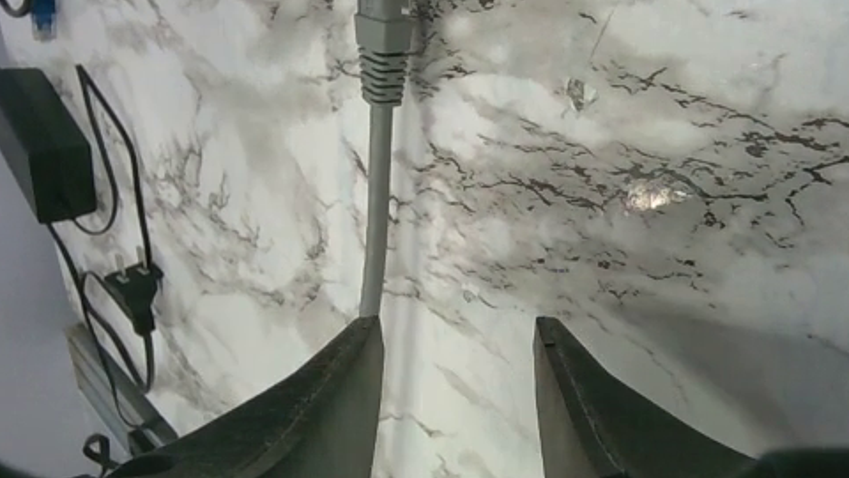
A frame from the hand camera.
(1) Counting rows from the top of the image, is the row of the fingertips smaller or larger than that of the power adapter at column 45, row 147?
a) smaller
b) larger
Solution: b
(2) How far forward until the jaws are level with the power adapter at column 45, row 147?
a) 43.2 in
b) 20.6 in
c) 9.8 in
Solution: c
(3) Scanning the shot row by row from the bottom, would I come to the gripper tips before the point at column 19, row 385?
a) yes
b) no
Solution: b
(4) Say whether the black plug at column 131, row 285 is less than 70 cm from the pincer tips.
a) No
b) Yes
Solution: b
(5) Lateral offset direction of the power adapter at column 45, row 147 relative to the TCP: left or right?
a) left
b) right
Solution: a
